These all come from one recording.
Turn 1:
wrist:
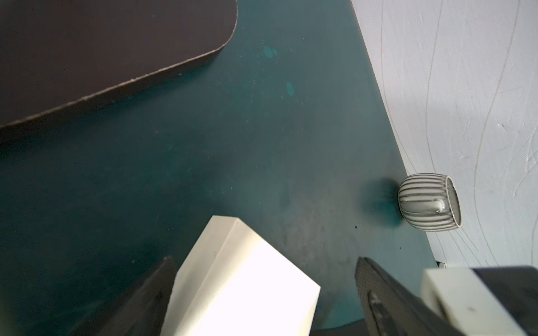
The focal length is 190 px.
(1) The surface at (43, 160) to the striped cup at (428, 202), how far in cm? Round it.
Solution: 43 centimetres
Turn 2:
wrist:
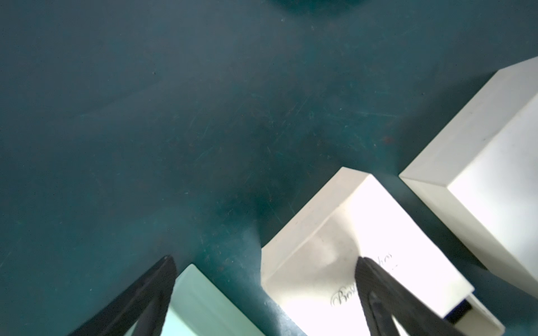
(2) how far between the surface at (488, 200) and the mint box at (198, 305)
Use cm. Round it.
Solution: 16 centimetres
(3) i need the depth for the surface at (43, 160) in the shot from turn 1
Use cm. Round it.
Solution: 9 centimetres
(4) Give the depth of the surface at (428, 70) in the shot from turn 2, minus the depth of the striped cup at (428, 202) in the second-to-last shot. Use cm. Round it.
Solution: -19 centimetres
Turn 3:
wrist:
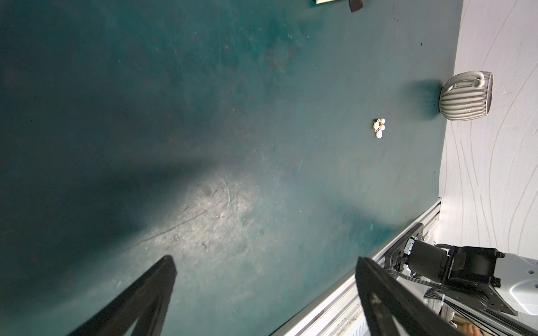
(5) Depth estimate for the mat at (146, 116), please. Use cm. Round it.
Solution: 10 centimetres
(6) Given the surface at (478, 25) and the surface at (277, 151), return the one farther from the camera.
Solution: The surface at (478, 25)
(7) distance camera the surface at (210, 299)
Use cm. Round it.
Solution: 15 centimetres
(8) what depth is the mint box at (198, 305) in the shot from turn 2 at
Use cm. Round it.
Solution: 11 centimetres
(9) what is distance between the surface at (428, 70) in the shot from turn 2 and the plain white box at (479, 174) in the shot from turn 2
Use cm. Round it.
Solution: 7 centimetres
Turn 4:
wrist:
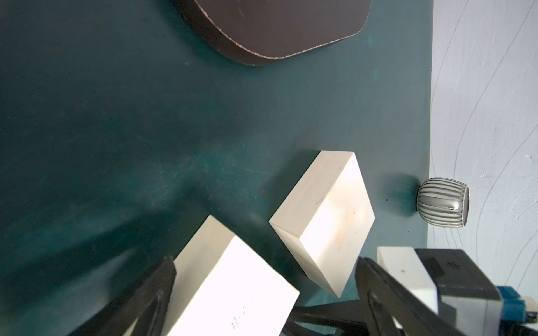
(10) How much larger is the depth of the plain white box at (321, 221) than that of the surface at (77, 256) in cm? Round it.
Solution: 6 centimetres
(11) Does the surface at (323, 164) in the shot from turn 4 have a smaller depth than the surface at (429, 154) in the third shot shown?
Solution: Yep
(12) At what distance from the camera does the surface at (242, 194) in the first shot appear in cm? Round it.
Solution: 15 centimetres
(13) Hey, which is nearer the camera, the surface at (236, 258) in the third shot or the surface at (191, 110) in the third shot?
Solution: The surface at (191, 110) in the third shot
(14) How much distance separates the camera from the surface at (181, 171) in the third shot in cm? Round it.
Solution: 12 centimetres
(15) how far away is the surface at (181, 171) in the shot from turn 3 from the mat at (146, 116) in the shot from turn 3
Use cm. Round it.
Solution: 4 centimetres
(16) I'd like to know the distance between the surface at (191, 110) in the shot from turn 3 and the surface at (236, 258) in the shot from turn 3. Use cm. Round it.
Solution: 11 centimetres
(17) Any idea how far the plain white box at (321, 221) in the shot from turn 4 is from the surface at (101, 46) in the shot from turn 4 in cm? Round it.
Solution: 16 centimetres
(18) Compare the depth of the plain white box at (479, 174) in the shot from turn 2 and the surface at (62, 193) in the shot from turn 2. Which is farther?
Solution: The surface at (62, 193) in the shot from turn 2
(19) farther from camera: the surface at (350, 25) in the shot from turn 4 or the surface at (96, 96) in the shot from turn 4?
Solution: The surface at (350, 25) in the shot from turn 4
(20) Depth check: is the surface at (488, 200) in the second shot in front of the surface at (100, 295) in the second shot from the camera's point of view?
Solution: Yep
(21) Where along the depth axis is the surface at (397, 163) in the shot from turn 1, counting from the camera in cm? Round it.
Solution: 41 centimetres
